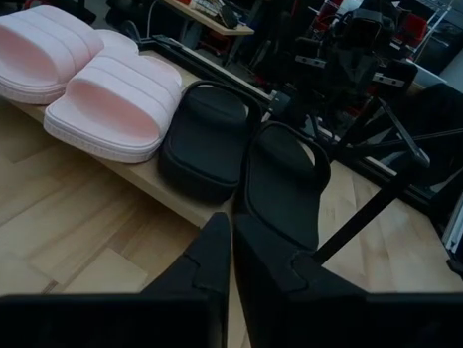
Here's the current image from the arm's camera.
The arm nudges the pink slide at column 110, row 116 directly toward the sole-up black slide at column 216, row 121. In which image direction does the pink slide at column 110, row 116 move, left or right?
Right

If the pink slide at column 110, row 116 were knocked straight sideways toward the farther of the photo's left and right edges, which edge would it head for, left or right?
Right

